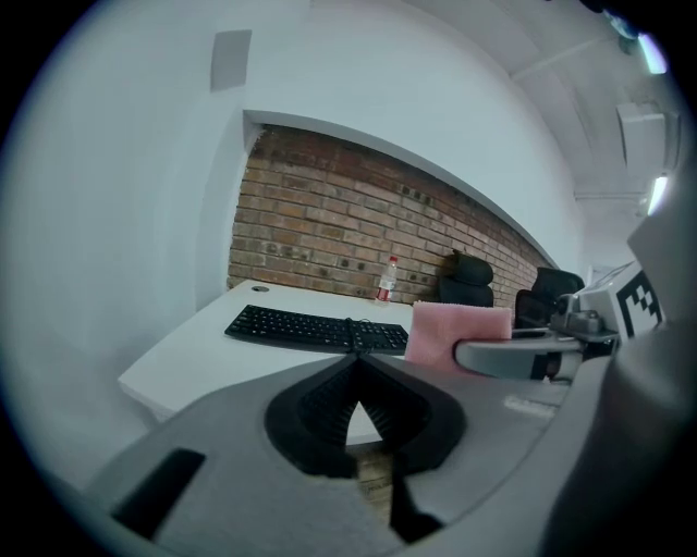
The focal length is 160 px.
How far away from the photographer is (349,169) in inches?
25.97

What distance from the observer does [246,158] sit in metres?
0.541

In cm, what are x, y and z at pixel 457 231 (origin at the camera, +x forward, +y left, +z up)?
(85.1, -61.7, 26.1)

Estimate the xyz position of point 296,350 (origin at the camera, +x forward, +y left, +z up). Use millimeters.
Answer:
(309, 113, -154)

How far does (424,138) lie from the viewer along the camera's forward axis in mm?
554

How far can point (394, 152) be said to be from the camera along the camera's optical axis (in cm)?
60.0

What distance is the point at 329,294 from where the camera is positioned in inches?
28.93

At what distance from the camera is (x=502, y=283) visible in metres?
1.052

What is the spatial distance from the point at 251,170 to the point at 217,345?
0.688m

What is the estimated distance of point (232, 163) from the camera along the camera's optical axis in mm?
475

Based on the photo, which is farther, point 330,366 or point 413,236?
point 413,236

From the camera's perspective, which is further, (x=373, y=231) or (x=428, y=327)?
(x=373, y=231)

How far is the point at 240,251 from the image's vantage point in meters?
0.622

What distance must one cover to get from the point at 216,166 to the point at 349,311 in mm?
692

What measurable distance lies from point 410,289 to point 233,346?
2.593 feet

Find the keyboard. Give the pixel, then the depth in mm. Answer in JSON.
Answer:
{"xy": [317, 330], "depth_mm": 361}

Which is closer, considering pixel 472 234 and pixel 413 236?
pixel 413 236
